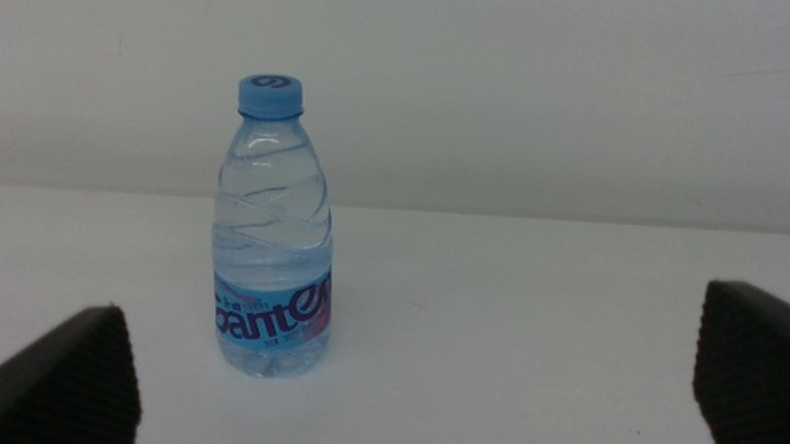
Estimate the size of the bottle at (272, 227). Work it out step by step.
True size ≈ 16.5 cm
Edge pixels: (272, 75), (272, 376)
Size in the image = 376 − 75 = 301 px
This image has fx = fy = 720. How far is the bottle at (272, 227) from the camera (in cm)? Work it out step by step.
Distance from the camera = focal length × true size / size in the image = 720 × 16.5 / 301 = 39.5 cm
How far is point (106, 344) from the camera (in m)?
0.109
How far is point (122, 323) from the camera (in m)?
0.117
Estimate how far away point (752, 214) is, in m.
0.659
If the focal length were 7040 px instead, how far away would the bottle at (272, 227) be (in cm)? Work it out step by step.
Distance from the camera = focal length × true size / size in the image = 7040 × 16.5 / 301 = 385.9 cm
